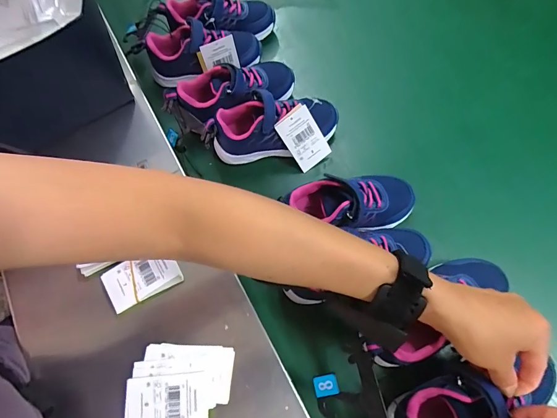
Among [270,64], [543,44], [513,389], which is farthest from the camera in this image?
[543,44]

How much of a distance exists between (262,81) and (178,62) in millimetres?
134

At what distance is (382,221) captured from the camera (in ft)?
1.365

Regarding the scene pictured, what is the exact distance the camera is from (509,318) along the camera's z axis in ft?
0.854

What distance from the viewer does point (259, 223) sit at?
0.230 meters

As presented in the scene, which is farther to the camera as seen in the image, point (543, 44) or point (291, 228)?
point (543, 44)

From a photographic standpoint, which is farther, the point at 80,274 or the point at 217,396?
the point at 80,274

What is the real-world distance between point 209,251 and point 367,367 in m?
0.202

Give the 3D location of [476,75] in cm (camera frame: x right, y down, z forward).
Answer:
(34.2, -23.0, 59.5)

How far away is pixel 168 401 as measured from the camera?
1.103ft

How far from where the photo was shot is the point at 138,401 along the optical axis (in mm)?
339

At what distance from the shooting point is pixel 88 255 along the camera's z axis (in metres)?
0.210

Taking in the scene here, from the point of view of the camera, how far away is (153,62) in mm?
515

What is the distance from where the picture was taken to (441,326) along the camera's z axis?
0.847 ft

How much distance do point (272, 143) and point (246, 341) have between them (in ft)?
1.586

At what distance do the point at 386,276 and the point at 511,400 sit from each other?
0.570 ft

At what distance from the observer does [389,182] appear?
0.435 metres

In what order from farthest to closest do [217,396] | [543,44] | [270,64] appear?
[543,44], [270,64], [217,396]

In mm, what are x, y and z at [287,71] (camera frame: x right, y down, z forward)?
(13, -198, 496)

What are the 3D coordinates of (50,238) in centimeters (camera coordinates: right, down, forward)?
(-12.3, 1.6, 18.6)

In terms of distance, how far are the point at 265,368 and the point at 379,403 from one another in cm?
47.5

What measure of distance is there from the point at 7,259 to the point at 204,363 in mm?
224

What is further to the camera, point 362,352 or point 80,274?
point 80,274
